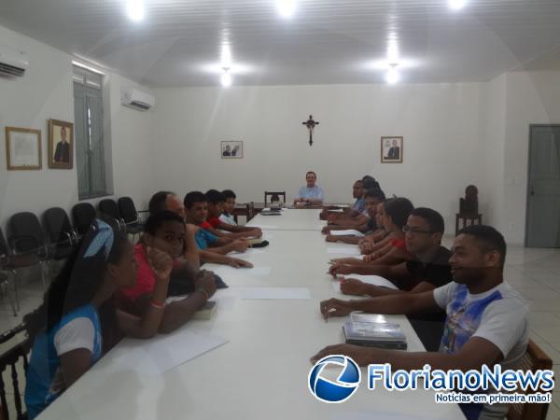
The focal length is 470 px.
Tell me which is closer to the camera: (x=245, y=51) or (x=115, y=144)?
(x=245, y=51)

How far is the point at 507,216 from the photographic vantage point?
6969 millimetres

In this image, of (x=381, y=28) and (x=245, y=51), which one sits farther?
(x=245, y=51)

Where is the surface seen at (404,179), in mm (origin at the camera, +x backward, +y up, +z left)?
(-7941, 516, -2119)

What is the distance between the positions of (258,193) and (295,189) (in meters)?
0.66

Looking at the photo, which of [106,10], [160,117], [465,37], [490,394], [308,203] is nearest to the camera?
[490,394]

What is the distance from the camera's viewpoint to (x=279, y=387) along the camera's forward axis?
50.3 inches

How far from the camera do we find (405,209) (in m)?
2.94

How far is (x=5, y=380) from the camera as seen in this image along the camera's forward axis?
8.66 ft

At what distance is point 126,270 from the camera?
158 centimetres

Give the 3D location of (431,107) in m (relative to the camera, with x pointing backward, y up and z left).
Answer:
(-7.76, 1.70, -2.52)

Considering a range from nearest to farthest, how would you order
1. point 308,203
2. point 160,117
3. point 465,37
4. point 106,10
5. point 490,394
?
point 490,394, point 106,10, point 465,37, point 308,203, point 160,117

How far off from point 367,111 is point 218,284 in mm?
6251

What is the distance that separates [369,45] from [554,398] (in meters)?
4.07

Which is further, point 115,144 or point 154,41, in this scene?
point 115,144

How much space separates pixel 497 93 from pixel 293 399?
7.13m

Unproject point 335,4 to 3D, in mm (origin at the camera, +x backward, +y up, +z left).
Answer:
(-3926, 1730, -467)

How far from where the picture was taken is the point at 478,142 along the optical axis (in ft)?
25.4

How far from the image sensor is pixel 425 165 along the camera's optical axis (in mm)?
7895

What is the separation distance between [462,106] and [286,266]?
611cm

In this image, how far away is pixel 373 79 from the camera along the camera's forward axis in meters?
7.44

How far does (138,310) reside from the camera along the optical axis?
1.82 m

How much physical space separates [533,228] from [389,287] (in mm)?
5746
